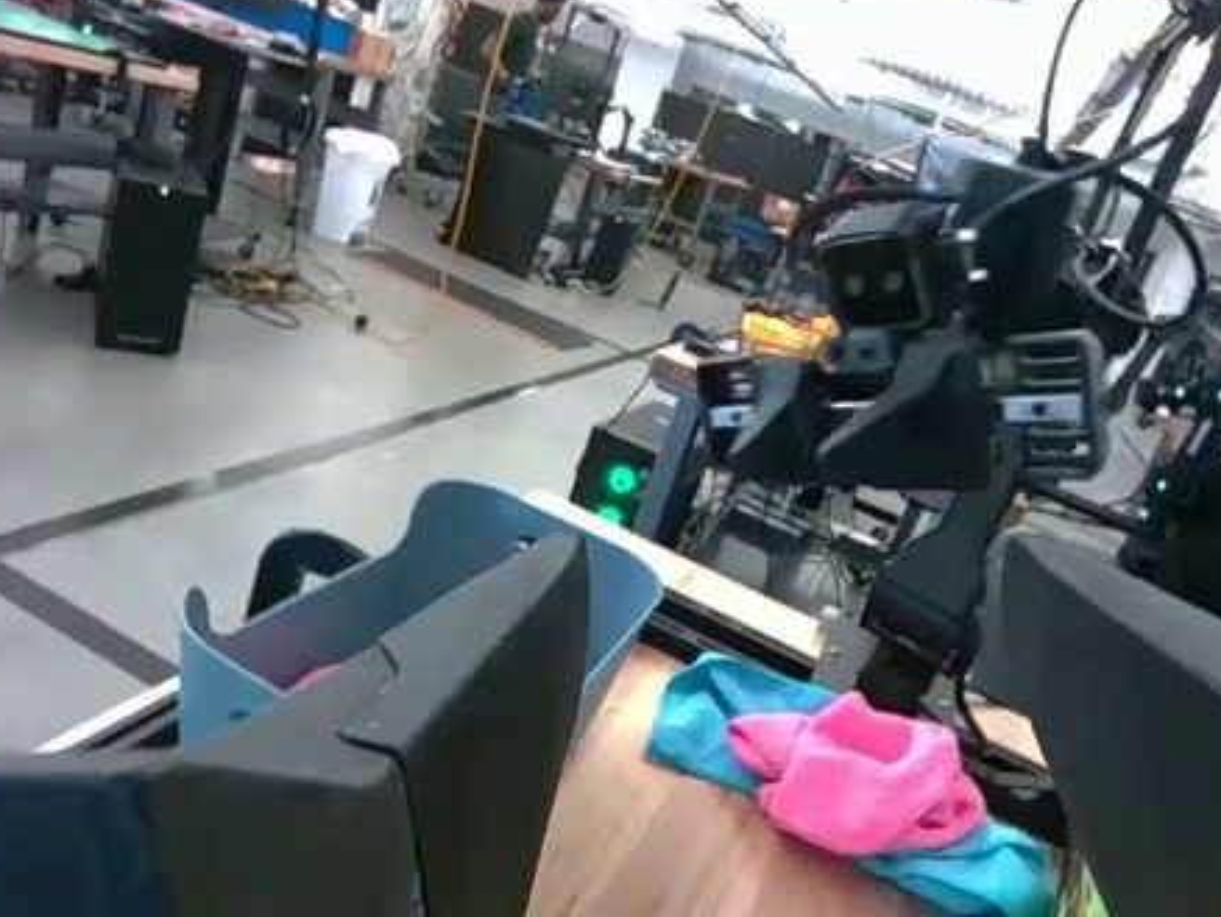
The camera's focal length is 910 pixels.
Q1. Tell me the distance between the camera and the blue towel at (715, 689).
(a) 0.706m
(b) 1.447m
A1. a

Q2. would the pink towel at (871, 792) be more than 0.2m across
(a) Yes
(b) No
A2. b

